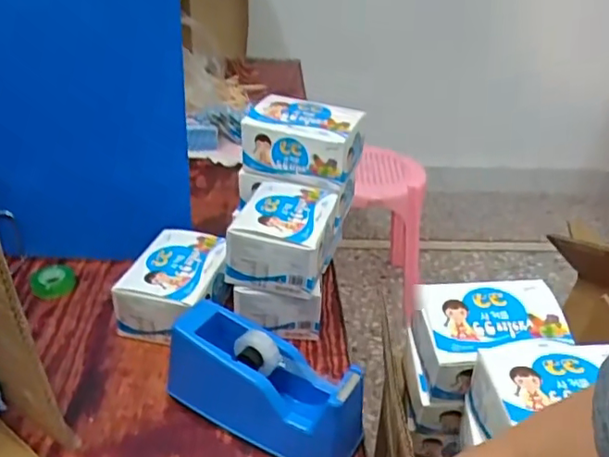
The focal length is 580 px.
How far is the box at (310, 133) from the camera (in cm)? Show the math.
Edges: (240, 127), (363, 144)
Physical size ≈ 16.9 cm
Size in the image = √((363 - 240)² + (144 - 127)²) = 124 px
Depth = focal length · physical size / size in the image = 580 · 16.9 / 124 = 79.0 cm
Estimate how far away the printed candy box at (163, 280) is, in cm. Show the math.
Edges: (219, 237), (129, 337)
Physical size ≈ 17.4 cm
Size in the image = √((219 - 129)² + (337 - 237)²) = 135 px
Depth = focal length · physical size / size in the image = 580 · 17.4 / 135 = 74.8 cm
